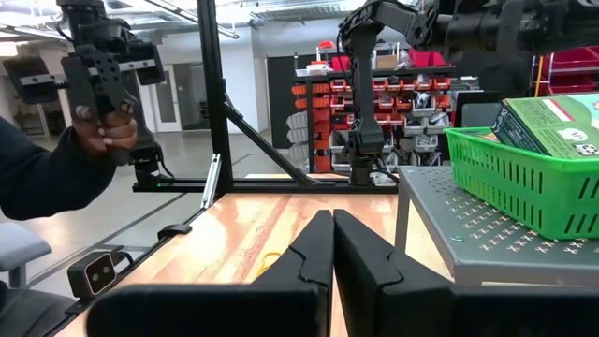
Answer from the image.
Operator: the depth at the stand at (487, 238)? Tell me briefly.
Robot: Somewhere near 20.1cm.
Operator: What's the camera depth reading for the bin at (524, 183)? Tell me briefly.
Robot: The depth is 20.0cm.
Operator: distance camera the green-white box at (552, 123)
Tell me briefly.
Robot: Roughly 19.6cm.
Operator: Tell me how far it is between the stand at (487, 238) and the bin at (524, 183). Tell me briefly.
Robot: They're about 4.4cm apart.
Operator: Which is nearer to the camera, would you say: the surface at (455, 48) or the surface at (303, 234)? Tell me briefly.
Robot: The surface at (303, 234), it seems.
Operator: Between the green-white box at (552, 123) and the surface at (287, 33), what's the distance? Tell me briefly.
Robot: Around 493.1cm, point to point.
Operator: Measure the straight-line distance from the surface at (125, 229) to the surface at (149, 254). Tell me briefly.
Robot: Roughly 244.0cm.
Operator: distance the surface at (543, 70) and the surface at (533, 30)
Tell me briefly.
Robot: approx 423.2cm
